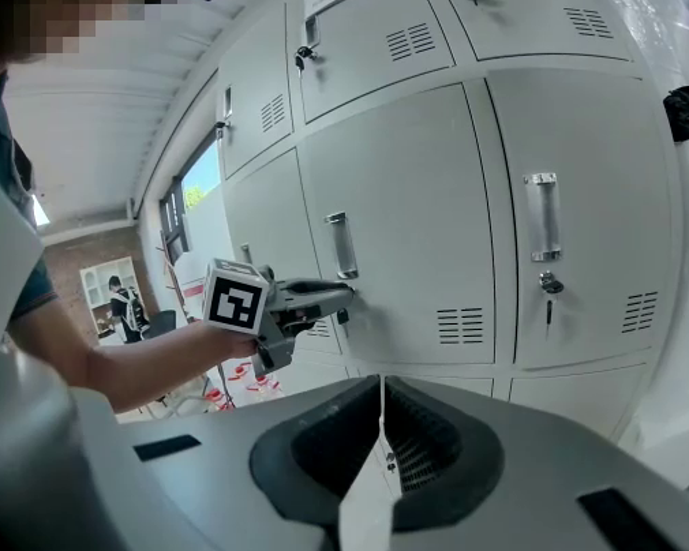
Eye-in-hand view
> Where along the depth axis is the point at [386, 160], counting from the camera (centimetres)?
Roughly 27.9 cm.
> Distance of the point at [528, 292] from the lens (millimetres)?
Roughly 214 mm.
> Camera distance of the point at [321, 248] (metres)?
Roughly 0.386 m.
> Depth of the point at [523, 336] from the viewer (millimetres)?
Roughly 230 mm.
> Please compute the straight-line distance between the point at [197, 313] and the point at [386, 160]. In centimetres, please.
Roughly 166.0 cm.
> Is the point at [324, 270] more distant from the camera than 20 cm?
Yes.
